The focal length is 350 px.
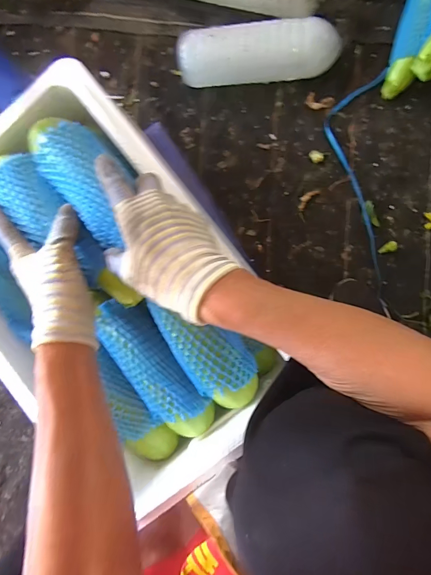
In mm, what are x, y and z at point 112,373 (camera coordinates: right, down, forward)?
(-127, 106, 446)

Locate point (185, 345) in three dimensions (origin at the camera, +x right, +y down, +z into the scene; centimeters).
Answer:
(-3.3, 6.5, 40.2)

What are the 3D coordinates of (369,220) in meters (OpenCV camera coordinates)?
(0.265, -0.117, 0.597)

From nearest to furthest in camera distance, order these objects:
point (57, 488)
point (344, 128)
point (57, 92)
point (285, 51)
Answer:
point (57, 488) → point (57, 92) → point (285, 51) → point (344, 128)

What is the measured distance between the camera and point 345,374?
246 millimetres

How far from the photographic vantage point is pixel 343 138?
2.003ft

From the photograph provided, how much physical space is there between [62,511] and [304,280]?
494 mm

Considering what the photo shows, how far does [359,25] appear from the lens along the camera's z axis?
60.5 cm

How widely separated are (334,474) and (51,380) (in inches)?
9.19

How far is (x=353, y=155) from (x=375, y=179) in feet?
0.19

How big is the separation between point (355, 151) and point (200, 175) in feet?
0.92

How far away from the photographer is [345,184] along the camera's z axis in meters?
0.61

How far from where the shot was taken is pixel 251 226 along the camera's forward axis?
0.64m

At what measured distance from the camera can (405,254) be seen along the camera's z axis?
0.60 meters

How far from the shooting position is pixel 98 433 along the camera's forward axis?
313 mm

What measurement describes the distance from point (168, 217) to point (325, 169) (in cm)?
42.3

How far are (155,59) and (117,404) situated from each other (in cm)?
61.0

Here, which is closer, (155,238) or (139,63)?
(155,238)

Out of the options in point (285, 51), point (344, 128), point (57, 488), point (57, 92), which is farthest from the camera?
point (344, 128)

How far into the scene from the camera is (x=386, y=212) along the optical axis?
610mm

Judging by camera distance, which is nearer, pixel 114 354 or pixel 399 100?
pixel 114 354

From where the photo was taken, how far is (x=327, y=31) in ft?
1.80

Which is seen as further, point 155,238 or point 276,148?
point 276,148
